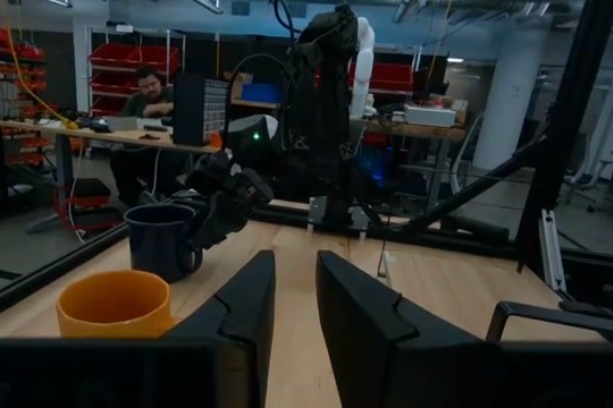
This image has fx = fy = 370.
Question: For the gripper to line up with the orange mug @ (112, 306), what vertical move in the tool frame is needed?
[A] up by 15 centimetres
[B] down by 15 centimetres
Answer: B

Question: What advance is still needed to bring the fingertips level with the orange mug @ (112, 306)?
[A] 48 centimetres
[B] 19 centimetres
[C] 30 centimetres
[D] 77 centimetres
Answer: B

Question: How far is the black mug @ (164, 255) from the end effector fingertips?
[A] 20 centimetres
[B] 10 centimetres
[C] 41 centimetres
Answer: C

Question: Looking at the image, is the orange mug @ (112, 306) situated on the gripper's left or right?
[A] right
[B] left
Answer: B

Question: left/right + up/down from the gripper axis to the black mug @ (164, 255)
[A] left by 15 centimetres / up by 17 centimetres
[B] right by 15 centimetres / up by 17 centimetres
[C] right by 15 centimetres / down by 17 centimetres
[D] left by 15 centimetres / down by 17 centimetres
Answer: D

